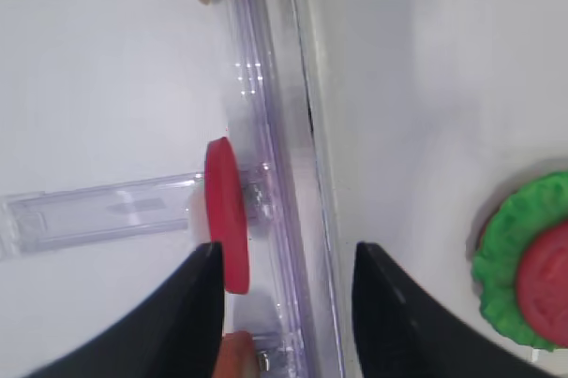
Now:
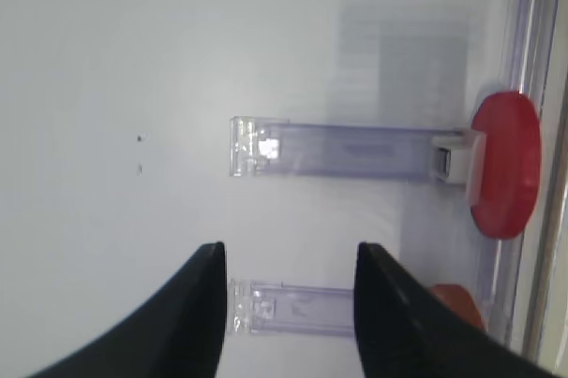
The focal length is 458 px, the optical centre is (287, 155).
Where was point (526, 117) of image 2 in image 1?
[210, 177]
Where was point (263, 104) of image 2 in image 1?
[10, 181]
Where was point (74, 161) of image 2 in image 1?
out of view
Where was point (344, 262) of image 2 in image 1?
hidden
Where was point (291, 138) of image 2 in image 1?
[50, 209]
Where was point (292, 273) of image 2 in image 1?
hidden
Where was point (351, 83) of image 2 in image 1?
[97, 144]
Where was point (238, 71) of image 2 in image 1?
out of view
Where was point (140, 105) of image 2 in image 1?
out of view
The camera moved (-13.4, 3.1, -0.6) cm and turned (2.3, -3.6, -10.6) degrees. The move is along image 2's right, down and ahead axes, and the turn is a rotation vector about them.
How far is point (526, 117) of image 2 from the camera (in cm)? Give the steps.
In image 1: (210, 177)
Lens distortion: small
With the camera's turn undone = (210, 177) rotated by (-2.3, 3.6, 10.6) degrees = (235, 183)
Parallax in x = 235 - 526 = -291 px
Pixels from centre = 235 - 287 = -52 px
Depth = (focal length * move right - pixels from centre * move ahead) / parallax = (458 * (-13.4) - (-52) * (-0.6)) / (-291) = (-6137.2 - 31.2) / (-291) = -6168.4 / (-291) = 21.2 cm
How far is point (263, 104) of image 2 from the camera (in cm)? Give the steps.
In image 1: (10, 181)
Lens distortion: small
With the camera's turn undone = (10, 181) rotated by (-2.3, 3.6, 10.6) degrees = (46, 151)
Parallax in x = 46 - 263 = -217 px
Pixels from centre = 46 - 287 = -241 px
Depth = (focal length * move right - pixels from centre * move ahead) / parallax = (458 * (-13.4) - (-241) * (-0.6)) / (-217) = (-6137.2 - 144.6) / (-217) = -6281.8 / (-217) = 28.9 cm
